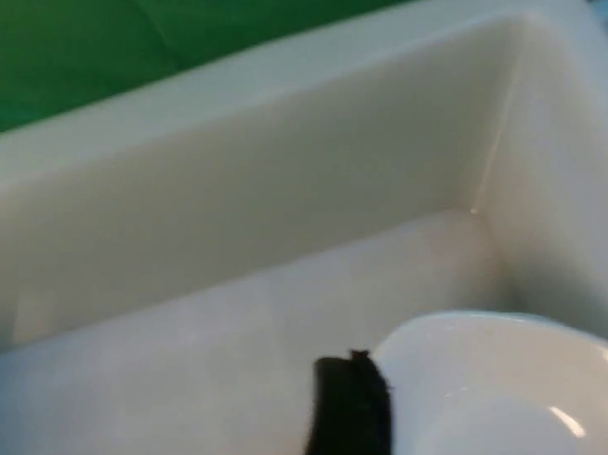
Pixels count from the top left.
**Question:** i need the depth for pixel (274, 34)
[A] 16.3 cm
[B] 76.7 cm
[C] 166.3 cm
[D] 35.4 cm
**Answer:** [D]

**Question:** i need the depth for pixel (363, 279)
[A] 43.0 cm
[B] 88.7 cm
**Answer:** [A]

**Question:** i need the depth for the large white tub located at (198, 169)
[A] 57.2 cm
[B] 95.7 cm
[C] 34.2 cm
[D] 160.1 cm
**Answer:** [C]

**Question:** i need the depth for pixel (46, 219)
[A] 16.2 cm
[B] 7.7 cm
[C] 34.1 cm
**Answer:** [C]

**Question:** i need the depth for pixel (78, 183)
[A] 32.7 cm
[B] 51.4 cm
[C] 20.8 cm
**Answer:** [A]

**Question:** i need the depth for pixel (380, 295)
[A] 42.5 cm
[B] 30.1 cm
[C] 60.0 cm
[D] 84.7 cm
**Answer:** [A]

